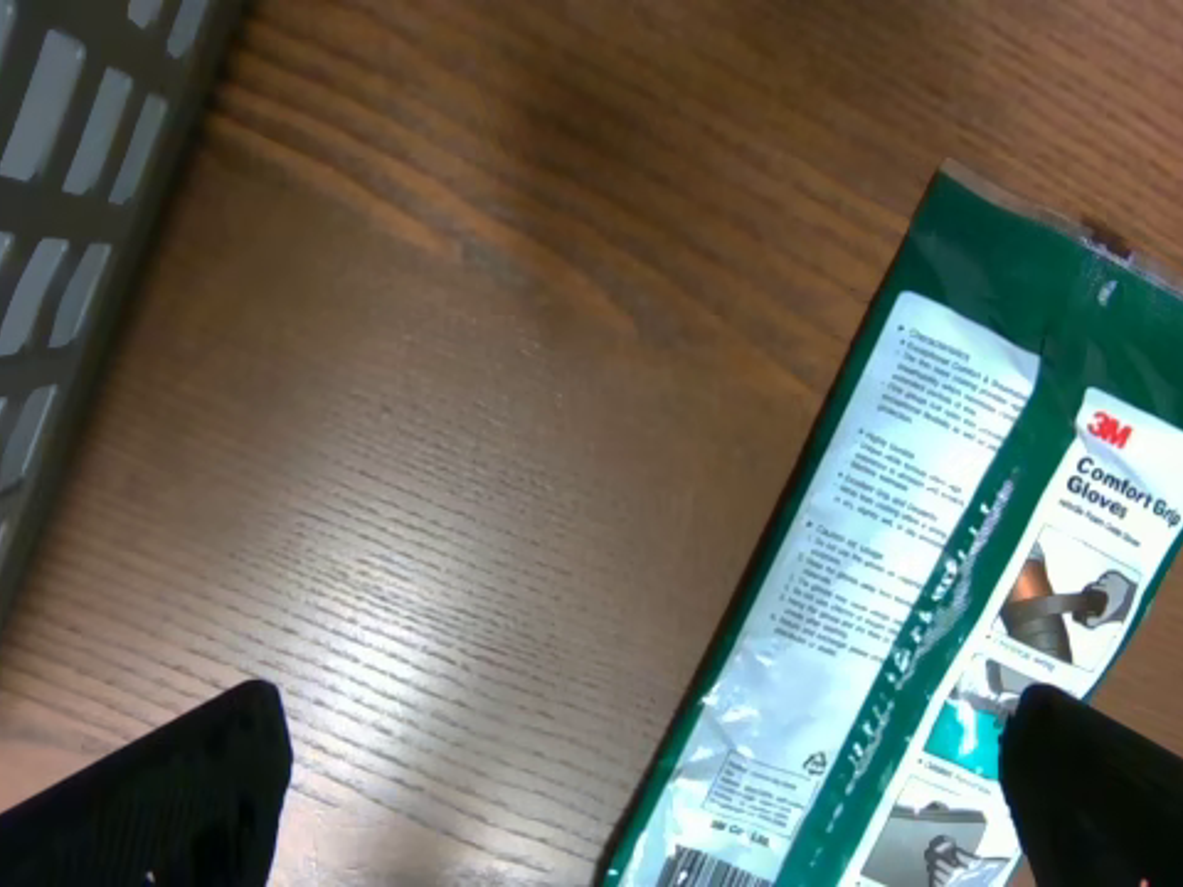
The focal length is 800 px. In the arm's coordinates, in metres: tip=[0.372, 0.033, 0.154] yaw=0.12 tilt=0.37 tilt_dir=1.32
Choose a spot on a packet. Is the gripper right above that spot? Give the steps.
Packet: at (1046, 397)
Going straight down, the gripper lands at: (565, 494)
Error right in the image: about 0.151 m
Error up in the image: about 0.033 m
Image right, in the arm's axes = (cos(yaw), sin(yaw)) = (cos(0.12), sin(0.12)) = (0.993, 0.120)
Image up, in the arm's axes = (-sin(yaw), cos(yaw)) = (-0.120, 0.993)
Move = error right * image right + error up * image up = 0.151 * (0.993, 0.120) + 0.033 * (-0.120, 0.993) = (0.146, 0.051) m
Goal = tip + move = (0.372, 0.033) + (0.146, 0.051) = (0.518, 0.084) m
Distance to move = sqrt(0.146^2 + 0.051^2) = 0.155 m
Lined up (within 0.02 m)? 0.155 >= 0.02, so no
